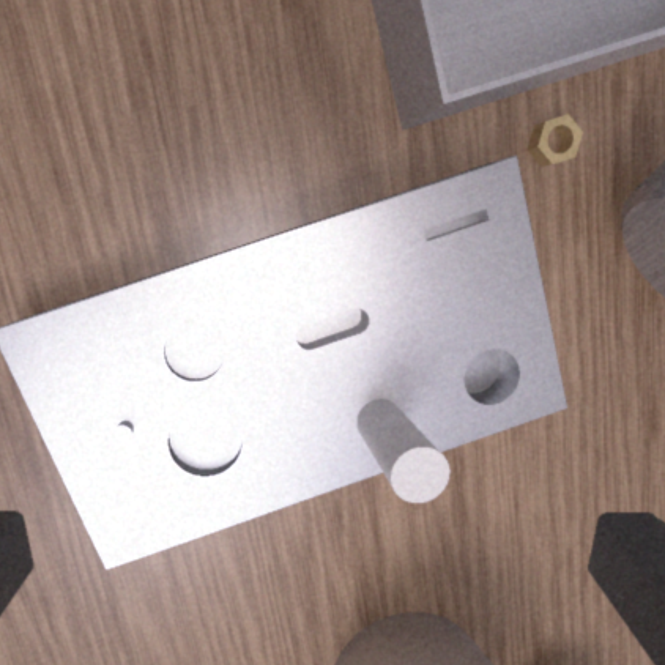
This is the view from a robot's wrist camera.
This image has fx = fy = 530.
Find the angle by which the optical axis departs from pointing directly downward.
14°

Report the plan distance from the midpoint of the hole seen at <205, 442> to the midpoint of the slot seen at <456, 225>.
4.8 inches

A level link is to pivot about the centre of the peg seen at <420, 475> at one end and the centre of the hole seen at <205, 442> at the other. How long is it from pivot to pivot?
2.6 inches

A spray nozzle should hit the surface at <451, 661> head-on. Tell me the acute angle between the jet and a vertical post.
85°

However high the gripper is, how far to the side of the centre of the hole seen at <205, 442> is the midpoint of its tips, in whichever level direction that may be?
1.3 inches

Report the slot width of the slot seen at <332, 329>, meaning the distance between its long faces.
0.4 inches

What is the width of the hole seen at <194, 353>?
0.9 inches

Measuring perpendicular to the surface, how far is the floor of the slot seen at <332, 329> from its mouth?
0.5 inches

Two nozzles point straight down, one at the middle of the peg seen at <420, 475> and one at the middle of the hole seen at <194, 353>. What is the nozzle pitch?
2.9 inches

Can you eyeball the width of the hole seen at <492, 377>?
0.9 inches

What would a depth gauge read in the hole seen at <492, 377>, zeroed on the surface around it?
0.6 inches

